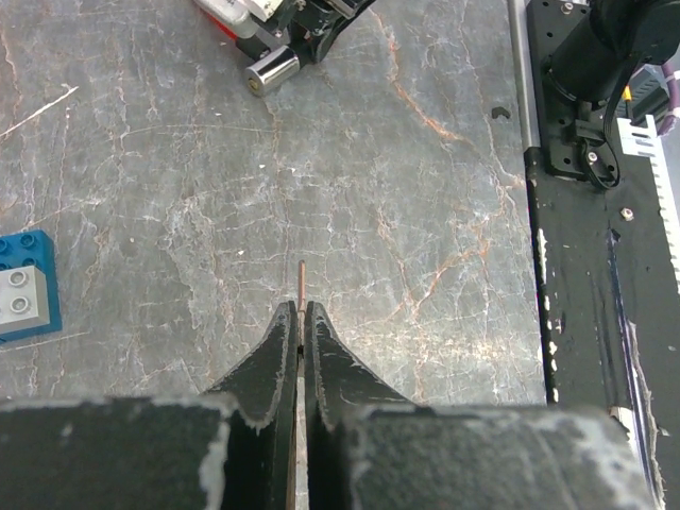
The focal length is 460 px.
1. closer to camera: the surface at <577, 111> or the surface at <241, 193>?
surface at <241, 193>
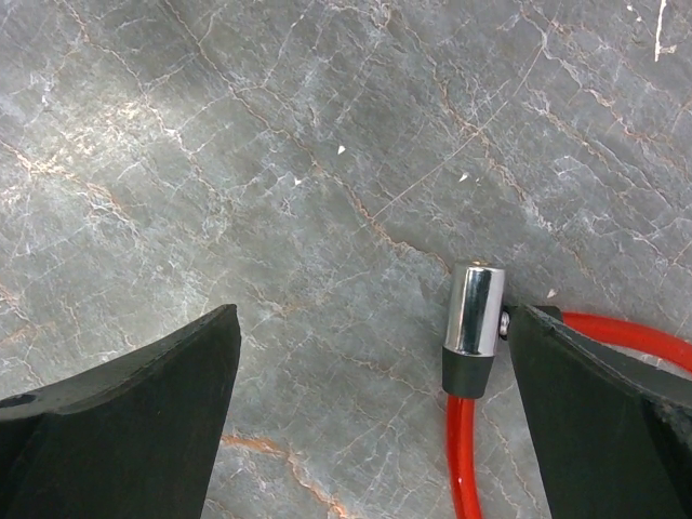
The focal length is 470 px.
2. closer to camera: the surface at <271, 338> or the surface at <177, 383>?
surface at <177, 383>
